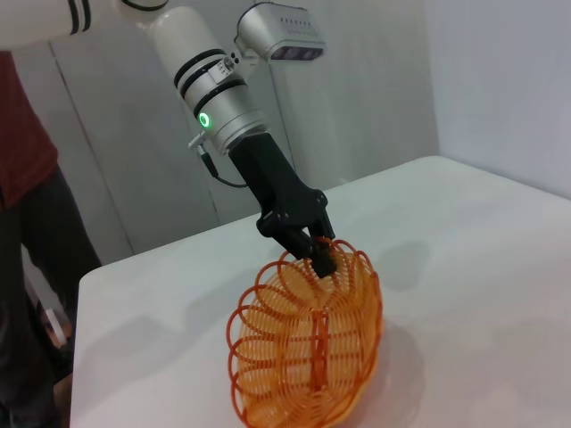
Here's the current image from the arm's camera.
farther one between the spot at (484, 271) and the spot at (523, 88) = spot at (523, 88)
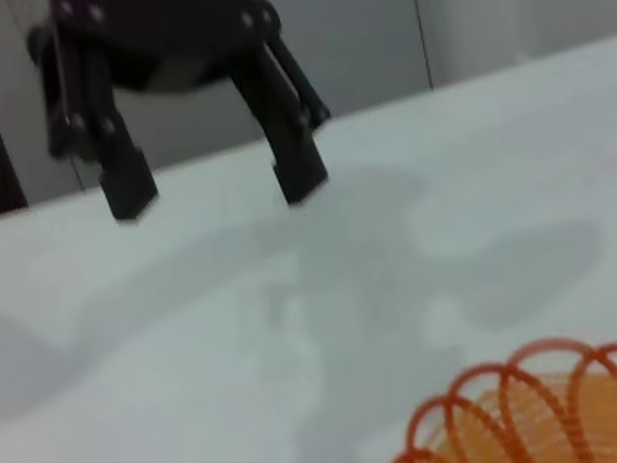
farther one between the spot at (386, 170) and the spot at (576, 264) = spot at (386, 170)
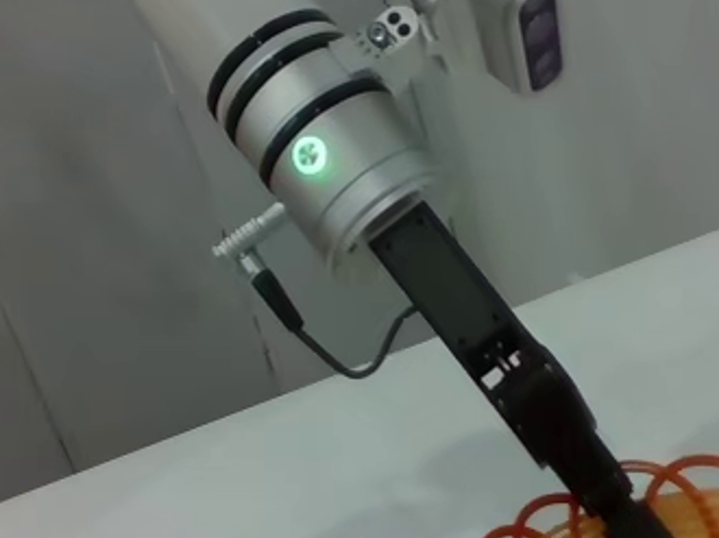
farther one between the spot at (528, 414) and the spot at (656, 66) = spot at (656, 66)
